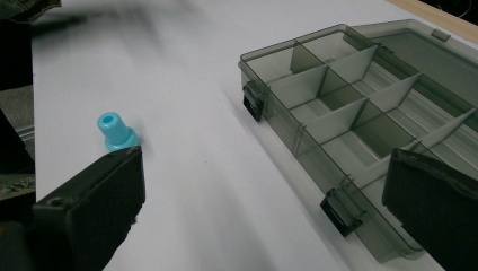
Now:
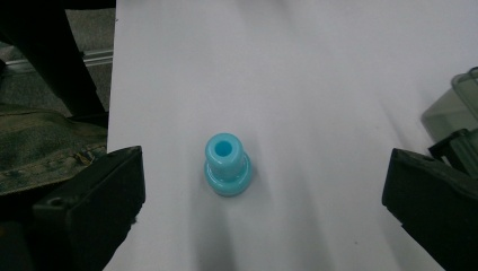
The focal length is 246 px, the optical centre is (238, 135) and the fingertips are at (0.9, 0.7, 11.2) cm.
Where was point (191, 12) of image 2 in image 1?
[92, 58]
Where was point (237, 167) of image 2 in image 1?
[121, 130]
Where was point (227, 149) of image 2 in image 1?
[110, 119]
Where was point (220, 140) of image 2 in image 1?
[106, 116]
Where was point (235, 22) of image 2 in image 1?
[124, 58]
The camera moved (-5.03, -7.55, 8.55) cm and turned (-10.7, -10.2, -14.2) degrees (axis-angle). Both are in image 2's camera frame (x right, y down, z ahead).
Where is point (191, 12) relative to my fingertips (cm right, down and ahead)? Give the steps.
In image 1: (92, 58)
Lens distortion: small, but the parallax is too slight for a reliable depth
Estimated depth ≈ 21.8 cm
Right of the camera = (x - centre x) * depth / focal length = (191 - 238) * 21.8 / 246 = -4.2 cm
Down from the camera = (y - centre y) * depth / focal length = (12 - 135) * 21.8 / 246 = -10.9 cm
Offset = (right, down, depth) - fingertips = (-4.2, -10.9, 21.8) - (0.9, 0.7, 11.2) = (-5.1, -11.6, 10.6) cm
Between the fingers? no
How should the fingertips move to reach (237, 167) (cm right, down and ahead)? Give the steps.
In image 1: (121, 130)
Lens distortion: small
With the camera's turn undone = (121, 130) rotated by (10.7, 10.2, 14.2) degrees = (178, 63)
Shift in y = 63 - 167 = -104 px
Pixels from centre = 63 - 135 = -72 px
Depth = (focal length * move down - pixels from centre * move ahead) / shift = (246 * (-7.55) - (-72) * 8.55) / (-104) = (-1857.3 - (-615.6)) / (-104) = -1241.7 / (-104) = 11.9 cm
Right of the camera = (x - centre x) * depth / focal length = (237 - 238) * 11.9 / 246 = 0.0 cm
Down from the camera = (y - centre y) * depth / focal length = (167 - 135) * 11.9 / 246 = 1.5 cm
Offset = (right, down, depth) - fingertips = (0.0, 1.5, 11.9) - (0.9, 0.7, 11.2) = (-0.9, 0.8, 0.7) cm
Between the fingers? maybe
